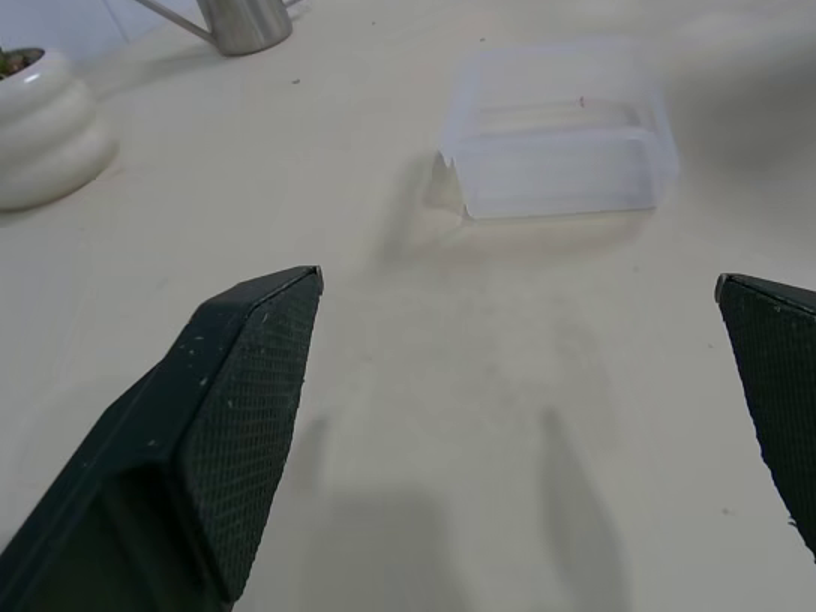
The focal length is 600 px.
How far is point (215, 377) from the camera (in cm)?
6.5
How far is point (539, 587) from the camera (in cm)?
16.8
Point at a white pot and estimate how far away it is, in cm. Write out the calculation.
Location: (45, 134)
Opposite edges: (57, 51), (57, 198)
Apparent size = 198 - 51 = 147 px
True size ≈ 10.1 cm
Depth = focal length × true size / apparent size = 600 × 10.1 / 147 = 41.2 cm
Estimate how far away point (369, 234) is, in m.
0.31
